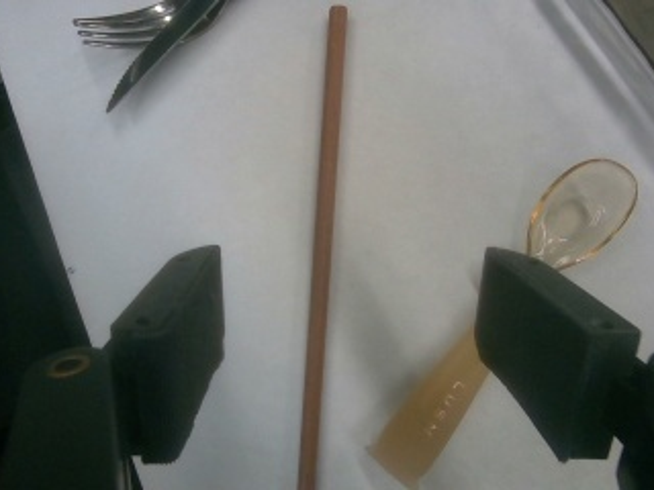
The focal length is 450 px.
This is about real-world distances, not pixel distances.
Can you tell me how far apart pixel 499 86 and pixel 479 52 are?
0.018 m

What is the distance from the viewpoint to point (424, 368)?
15.8cm

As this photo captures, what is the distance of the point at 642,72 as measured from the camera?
0.593ft

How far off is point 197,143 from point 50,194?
2.49 inches

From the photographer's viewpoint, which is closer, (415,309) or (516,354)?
(516,354)

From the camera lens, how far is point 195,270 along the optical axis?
0.287ft

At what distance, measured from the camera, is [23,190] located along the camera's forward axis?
0.224 meters

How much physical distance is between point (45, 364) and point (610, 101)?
206 mm

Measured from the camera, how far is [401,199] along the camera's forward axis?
172 mm

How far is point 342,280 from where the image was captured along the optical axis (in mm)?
166

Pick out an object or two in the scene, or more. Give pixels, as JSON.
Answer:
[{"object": "amber see-through spoon", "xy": [583, 209]}]

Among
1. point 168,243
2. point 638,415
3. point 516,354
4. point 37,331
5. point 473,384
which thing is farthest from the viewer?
point 37,331

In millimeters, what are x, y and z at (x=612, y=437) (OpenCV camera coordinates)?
(45, 31, 72)

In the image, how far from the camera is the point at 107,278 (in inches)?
6.58

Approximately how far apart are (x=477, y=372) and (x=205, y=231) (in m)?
0.109

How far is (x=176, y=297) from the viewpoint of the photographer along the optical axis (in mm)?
77

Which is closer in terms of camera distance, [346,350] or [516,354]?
[516,354]

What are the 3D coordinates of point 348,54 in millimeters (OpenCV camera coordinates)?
(9, -80, 186)
